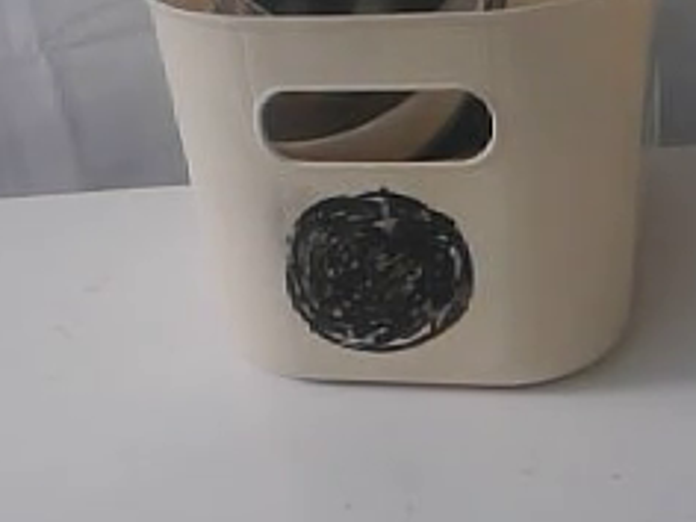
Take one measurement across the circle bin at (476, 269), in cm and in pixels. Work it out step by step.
Actual size ≈ 15.5 cm
Opposite edges: (178, 117), (641, 117)
Size in the image = 641 − 178 = 463 px
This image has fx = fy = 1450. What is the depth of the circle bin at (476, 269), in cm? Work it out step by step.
Depth = focal length × actual size / size in the image = 1450 × 15.5 / 463 = 48.5 cm
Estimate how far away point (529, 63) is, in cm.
44.6
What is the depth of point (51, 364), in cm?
57.8
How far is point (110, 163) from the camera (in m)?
0.799
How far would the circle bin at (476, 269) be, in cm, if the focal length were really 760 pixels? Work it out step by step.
Depth = focal length × actual size / size in the image = 760 × 15.5 / 463 = 25.4 cm
